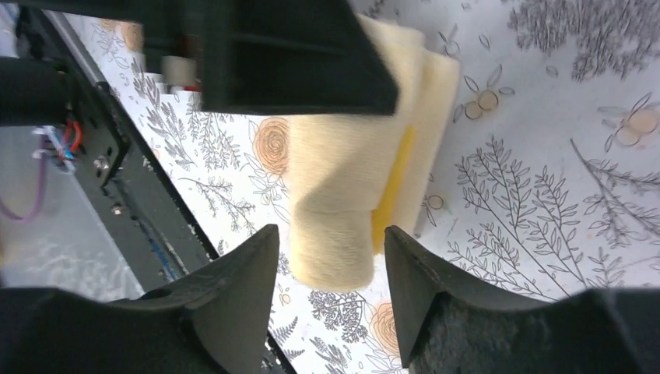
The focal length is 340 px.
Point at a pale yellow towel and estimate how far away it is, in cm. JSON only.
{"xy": [345, 146], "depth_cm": 15.1}
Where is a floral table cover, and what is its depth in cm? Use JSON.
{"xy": [539, 217], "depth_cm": 16.5}
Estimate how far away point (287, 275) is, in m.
0.25
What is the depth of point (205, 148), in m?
0.27
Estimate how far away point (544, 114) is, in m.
0.15
